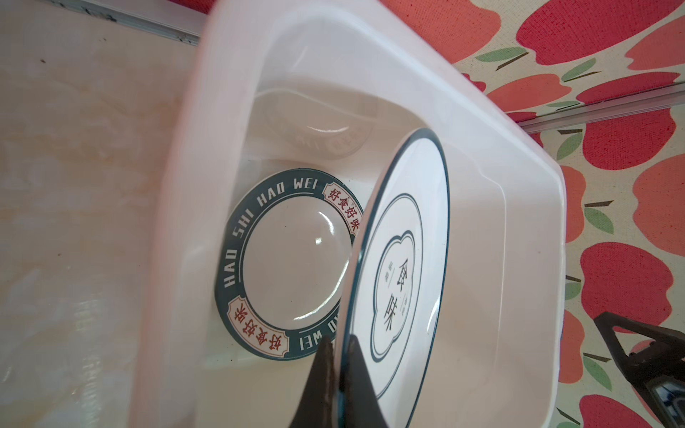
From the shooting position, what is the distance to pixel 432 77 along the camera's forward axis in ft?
0.37

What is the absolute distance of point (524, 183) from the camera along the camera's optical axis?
0.24m

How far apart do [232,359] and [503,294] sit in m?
0.29

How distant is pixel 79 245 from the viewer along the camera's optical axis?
16.8 cm

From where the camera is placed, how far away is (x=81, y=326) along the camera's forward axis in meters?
0.17

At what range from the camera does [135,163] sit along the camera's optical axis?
18.5 cm

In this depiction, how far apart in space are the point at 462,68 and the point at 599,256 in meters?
0.55

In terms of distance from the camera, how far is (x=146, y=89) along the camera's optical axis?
18.9cm

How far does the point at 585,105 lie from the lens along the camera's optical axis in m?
0.55

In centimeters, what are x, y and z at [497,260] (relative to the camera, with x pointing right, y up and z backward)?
(18.3, -5.5, -27.4)

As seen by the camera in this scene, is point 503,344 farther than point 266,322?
Yes

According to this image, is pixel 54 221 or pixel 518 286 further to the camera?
pixel 518 286

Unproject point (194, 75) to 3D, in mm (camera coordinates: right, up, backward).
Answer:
(-36, 32, -60)

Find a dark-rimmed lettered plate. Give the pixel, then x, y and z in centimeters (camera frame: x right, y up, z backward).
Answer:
[293, 259], at (-4.6, -4.9, -25.0)

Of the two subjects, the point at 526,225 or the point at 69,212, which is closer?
the point at 69,212

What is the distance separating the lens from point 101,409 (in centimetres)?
17.6

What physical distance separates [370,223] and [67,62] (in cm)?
23.1

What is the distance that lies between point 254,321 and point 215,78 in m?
0.21

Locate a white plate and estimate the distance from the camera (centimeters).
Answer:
[400,266], 16.1 centimeters
